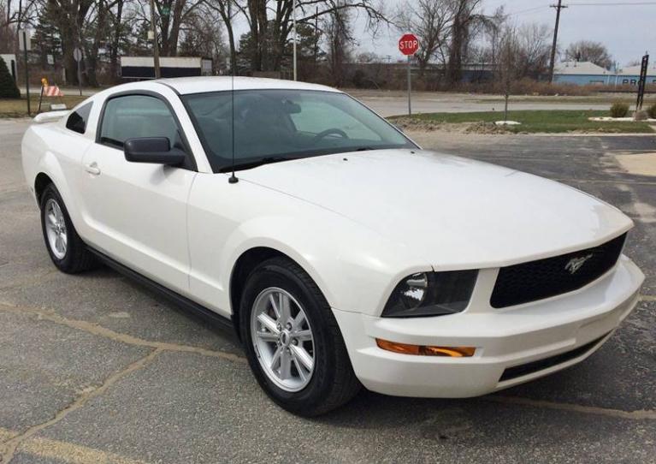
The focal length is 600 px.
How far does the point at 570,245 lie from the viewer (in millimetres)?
2535

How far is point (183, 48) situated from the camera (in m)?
54.5

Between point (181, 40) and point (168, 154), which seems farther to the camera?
point (181, 40)

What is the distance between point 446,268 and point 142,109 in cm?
258

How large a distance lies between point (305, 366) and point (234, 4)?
4229cm

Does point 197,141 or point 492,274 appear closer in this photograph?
point 492,274

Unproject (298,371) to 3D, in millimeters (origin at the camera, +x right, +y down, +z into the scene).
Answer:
(-142, 657, 2848)

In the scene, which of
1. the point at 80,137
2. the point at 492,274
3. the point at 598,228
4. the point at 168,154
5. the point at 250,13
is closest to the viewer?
the point at 492,274

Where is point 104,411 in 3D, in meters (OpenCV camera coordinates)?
(-1.08, 0.87, 2.91)

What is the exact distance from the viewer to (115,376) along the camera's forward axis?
3.25 metres

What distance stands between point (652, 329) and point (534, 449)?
65.7 inches

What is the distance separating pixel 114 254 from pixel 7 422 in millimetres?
1446

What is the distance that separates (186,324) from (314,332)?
1631 mm

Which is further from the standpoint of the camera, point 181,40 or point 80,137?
point 181,40

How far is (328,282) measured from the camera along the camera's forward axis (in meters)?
2.45

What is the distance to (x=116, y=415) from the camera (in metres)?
2.87

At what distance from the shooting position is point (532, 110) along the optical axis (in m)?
26.3

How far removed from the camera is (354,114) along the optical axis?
4.27 meters

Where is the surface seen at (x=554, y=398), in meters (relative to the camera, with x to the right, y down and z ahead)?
(1.12, 0.82, 2.98)

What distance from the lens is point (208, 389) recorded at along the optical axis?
3.10 meters

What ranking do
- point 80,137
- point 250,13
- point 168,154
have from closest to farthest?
point 168,154
point 80,137
point 250,13

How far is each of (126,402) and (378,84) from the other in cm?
5840

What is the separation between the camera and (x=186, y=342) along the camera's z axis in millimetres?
3660
